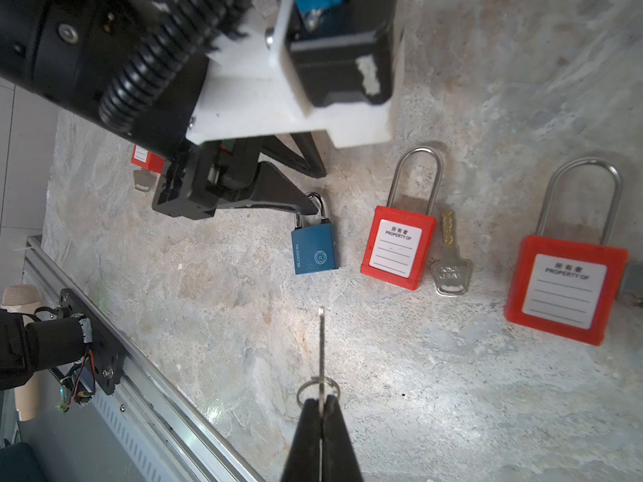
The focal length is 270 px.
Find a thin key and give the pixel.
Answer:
(321, 346)

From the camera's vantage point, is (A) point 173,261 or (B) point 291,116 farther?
(A) point 173,261

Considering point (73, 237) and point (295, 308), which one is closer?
point (295, 308)

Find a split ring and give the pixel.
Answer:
[318, 390]

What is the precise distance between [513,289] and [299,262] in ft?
0.469

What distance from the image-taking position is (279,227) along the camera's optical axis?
0.249 metres

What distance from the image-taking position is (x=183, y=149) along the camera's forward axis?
0.136 metres

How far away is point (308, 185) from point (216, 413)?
0.794 ft

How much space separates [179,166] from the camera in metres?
0.141

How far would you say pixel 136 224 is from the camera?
0.361 metres

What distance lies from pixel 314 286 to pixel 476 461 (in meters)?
0.155

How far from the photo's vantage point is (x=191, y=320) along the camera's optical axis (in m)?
0.301

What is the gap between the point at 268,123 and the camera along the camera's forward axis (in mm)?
111

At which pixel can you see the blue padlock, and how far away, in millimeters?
(315, 250), 214 millimeters

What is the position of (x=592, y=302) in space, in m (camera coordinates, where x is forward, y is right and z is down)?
(0.133, 0.131, 0.028)

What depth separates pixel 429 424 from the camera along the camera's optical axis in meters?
0.181

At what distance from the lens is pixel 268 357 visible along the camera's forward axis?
0.812ft

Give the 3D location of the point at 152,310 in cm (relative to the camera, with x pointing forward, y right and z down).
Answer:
(33.6, -21.6, 8.4)

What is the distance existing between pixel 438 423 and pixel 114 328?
427mm

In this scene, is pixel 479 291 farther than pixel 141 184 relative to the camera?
No
